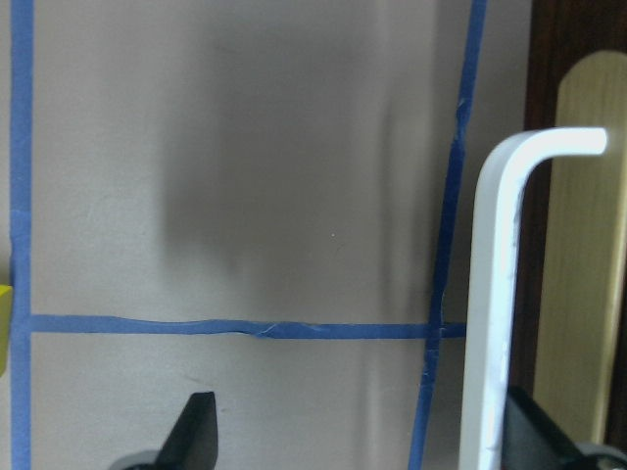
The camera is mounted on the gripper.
(1) Quick sanity check: is the white handle seen at 507,166 closer than 0.07m to the end effector tips?
Solution: No.
